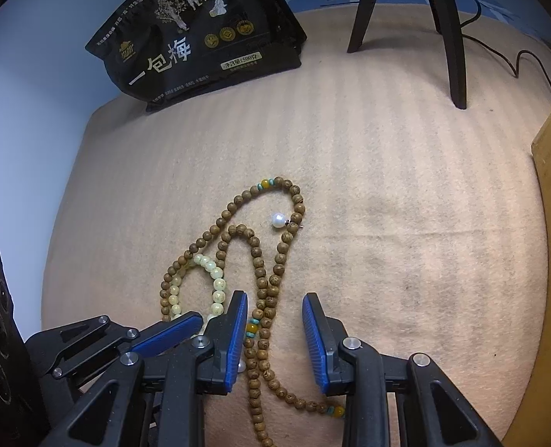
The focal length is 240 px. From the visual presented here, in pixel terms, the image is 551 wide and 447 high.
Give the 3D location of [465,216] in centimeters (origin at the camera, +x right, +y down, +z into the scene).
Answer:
(10.8, -0.6, 10.3)

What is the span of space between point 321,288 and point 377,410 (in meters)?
0.081

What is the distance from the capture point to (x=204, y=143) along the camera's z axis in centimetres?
20.2

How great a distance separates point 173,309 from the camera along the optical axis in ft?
0.498

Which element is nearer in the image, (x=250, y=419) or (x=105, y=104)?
(x=250, y=419)

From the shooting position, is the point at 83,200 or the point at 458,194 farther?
the point at 83,200

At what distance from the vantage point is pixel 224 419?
0.113 metres

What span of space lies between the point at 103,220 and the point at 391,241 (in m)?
0.302

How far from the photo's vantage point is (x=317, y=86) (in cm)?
17.6

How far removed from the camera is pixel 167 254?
0.576 feet

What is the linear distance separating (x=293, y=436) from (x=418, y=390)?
92 millimetres

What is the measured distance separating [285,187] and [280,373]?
11.3 cm

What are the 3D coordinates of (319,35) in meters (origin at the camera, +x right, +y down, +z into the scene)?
(0.052, -0.218, 0.206)

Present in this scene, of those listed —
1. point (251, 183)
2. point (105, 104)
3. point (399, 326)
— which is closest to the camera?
point (399, 326)

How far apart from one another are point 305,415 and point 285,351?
42 millimetres

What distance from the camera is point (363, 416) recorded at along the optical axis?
44 mm

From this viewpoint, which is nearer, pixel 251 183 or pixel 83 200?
pixel 251 183

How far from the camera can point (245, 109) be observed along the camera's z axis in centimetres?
19.8

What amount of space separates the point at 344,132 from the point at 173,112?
21.4cm

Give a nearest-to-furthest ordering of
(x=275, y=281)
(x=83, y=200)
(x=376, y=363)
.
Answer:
(x=376, y=363) → (x=275, y=281) → (x=83, y=200)

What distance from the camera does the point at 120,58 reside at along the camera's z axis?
0.196 meters

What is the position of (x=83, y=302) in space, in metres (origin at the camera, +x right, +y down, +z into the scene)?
(-0.242, 0.096, 0.214)

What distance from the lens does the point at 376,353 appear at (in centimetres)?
6.9
